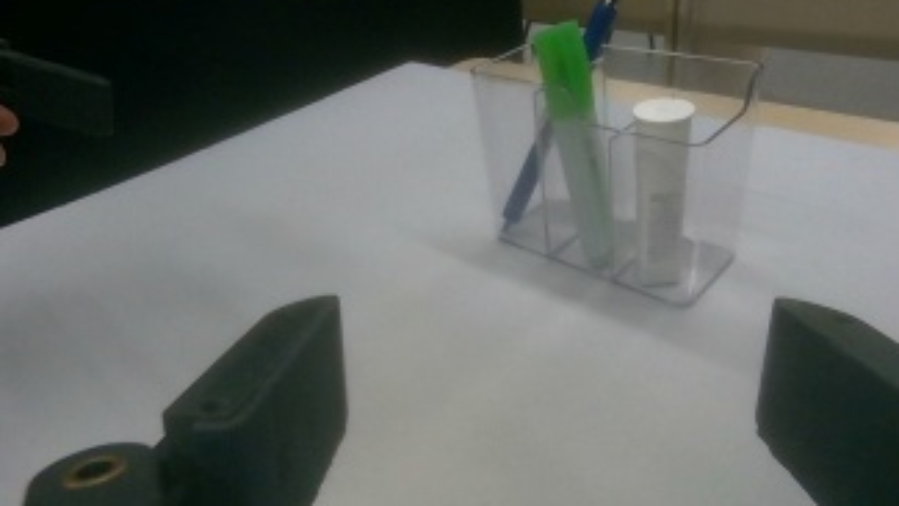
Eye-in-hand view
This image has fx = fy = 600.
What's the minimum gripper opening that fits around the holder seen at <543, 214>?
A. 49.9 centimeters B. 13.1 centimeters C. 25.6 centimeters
B.
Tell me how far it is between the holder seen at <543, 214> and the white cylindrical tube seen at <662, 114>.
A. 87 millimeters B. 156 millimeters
A.
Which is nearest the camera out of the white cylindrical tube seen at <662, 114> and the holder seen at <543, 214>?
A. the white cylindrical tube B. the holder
A.
